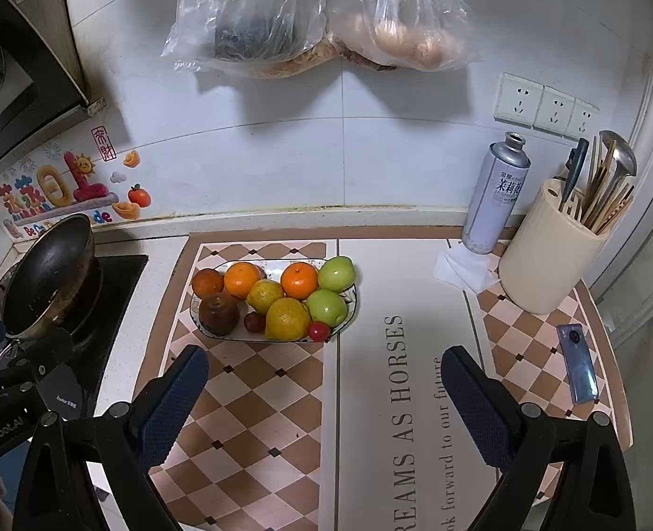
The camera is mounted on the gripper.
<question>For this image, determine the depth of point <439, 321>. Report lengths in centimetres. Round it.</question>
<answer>44 centimeters</answer>
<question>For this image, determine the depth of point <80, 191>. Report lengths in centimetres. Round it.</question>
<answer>50 centimeters</answer>
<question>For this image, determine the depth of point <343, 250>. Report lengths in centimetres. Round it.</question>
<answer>55 centimeters</answer>
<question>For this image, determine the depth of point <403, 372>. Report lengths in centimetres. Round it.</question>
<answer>39 centimeters</answer>
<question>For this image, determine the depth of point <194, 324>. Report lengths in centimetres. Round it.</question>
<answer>46 centimeters</answer>
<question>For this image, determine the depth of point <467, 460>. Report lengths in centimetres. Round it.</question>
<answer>30 centimeters</answer>
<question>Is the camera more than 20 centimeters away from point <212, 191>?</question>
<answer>Yes</answer>
